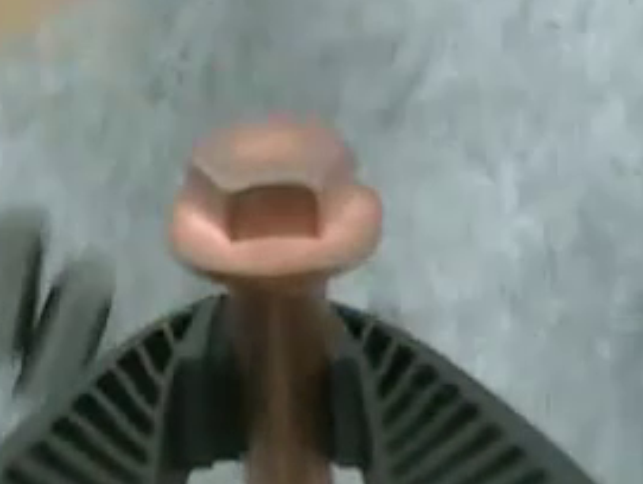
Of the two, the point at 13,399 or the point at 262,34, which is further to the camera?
the point at 262,34

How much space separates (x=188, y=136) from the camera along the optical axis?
0.332 m

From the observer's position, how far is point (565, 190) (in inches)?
13.60

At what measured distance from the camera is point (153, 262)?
12.67 inches

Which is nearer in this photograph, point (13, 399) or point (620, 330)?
point (13, 399)

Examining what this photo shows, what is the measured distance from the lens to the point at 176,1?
0.342m

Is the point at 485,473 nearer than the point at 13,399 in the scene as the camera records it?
Yes

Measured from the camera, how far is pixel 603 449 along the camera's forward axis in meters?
0.329

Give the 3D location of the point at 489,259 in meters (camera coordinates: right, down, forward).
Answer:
(0.053, 0.006, 0.337)

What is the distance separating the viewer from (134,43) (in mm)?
336

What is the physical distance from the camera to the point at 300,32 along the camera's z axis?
0.345m

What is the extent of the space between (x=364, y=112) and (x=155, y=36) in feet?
0.233

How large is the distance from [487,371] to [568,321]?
0.031 meters

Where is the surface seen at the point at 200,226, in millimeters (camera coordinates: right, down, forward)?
(-12, -2, 103)

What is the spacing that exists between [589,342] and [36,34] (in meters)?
0.198

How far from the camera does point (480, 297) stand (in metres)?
0.334

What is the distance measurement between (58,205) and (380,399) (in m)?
0.227
